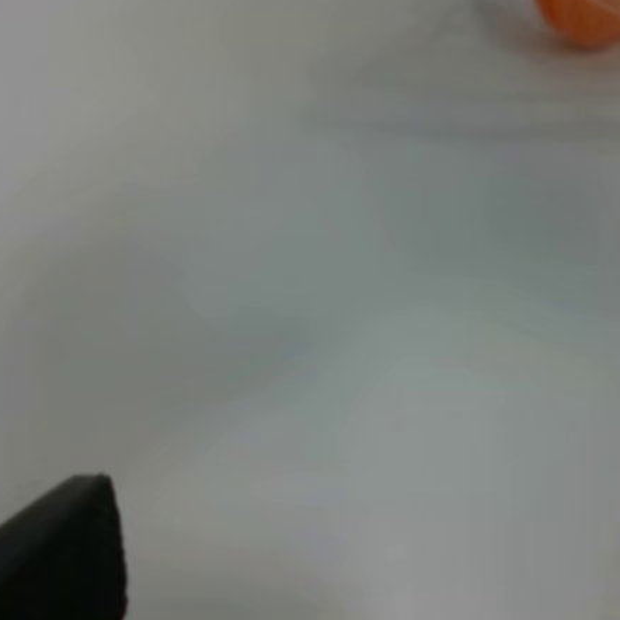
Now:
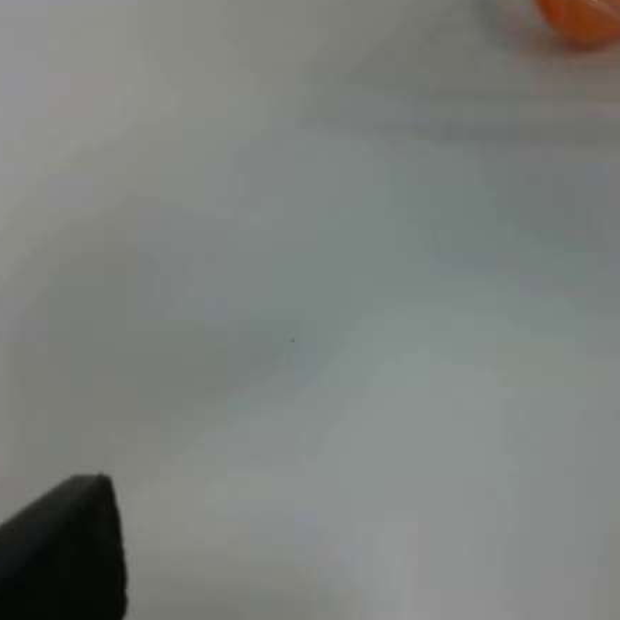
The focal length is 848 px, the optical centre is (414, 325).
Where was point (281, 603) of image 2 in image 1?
[281, 603]
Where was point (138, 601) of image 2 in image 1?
[137, 600]
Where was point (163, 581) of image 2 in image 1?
[162, 580]
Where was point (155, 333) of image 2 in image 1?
[155, 331]
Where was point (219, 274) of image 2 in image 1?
[220, 273]
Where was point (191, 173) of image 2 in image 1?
[192, 171]
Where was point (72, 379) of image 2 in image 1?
[71, 377]
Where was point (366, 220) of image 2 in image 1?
[367, 220]
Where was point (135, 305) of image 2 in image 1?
[135, 303]
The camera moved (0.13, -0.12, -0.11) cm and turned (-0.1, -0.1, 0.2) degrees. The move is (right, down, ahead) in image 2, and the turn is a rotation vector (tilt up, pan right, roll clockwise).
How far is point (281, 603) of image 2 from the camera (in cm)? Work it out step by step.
In image 1: (281, 603)
Lens distortion: small
Corrected for the turn = (281, 603) rotated by (0.1, 0.1, -0.2) degrees = (284, 602)
Shift in x = 284 - 281 = 3 px, too small to triangulate
Estimated depth ~ 37.3 cm
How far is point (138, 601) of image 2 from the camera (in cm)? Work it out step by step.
In image 1: (137, 600)
Lens distortion: small
Corrected for the turn = (137, 600) rotated by (0.1, 0.1, -0.2) degrees = (140, 599)
Shift in x = 140 - 138 = 2 px, too small to triangulate
Estimated depth ~ 37.2 cm
